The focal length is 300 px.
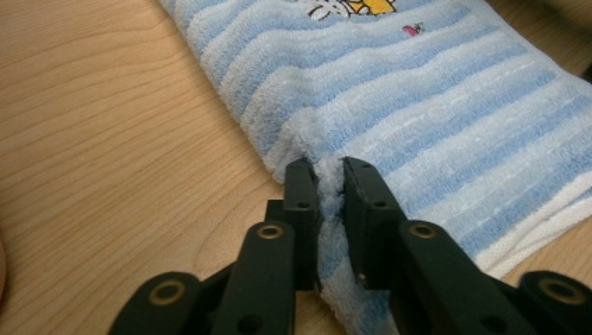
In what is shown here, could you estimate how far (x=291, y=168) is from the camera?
0.090 m

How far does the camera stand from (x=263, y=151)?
0.109 meters

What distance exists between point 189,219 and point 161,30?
0.106 meters

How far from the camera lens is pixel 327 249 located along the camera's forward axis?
0.280 feet

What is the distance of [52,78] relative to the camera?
13.5cm

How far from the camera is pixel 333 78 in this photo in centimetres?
11.1

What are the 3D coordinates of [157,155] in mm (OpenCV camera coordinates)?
(-55, -4, 120)

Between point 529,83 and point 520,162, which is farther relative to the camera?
point 529,83

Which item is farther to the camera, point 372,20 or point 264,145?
point 372,20

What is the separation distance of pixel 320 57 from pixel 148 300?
3.86 inches

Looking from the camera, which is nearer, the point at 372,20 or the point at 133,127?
the point at 133,127

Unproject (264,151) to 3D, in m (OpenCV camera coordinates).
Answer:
(-0.011, -0.005, 0.108)

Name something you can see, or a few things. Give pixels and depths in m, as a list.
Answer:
- towel [419,105]: 0.113 m

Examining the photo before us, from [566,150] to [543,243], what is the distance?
0.035 metres

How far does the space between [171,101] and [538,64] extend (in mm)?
166

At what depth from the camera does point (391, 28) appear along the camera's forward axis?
0.148 metres

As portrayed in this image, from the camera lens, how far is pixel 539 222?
0.101 m

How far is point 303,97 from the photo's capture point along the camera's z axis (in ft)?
0.329
